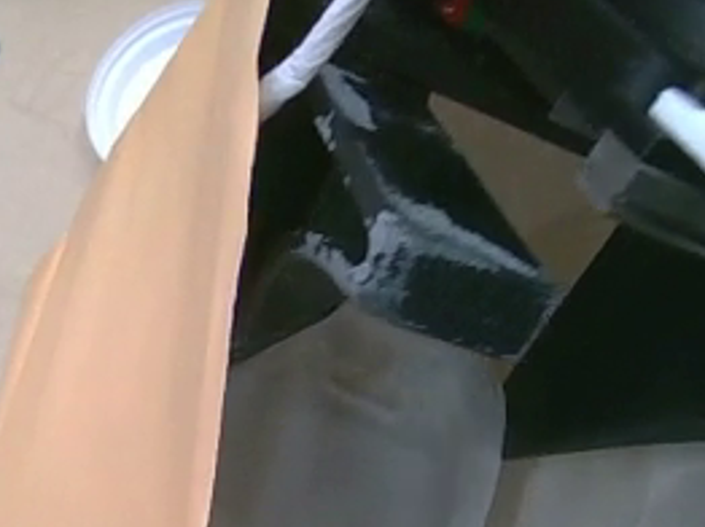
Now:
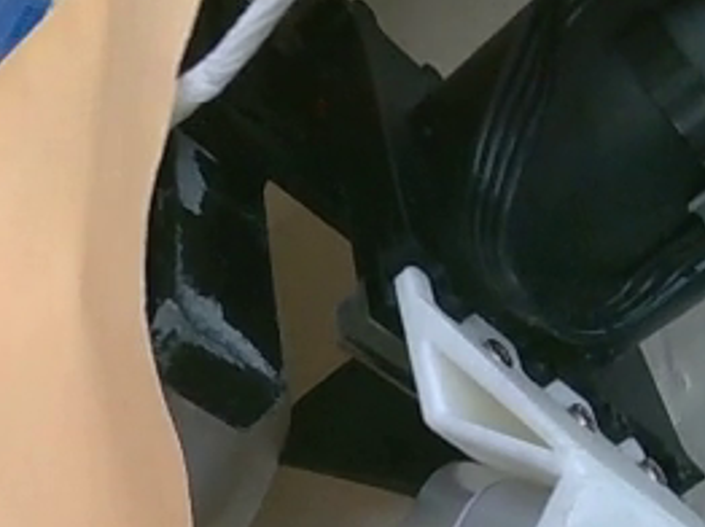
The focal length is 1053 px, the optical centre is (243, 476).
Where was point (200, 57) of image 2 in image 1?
moved
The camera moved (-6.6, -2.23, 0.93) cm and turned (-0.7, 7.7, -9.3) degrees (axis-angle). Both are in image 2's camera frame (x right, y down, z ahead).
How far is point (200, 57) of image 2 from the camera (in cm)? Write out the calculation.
In image 1: it moved, so can't triangulate
Depth by eye ≈ 16.9 cm
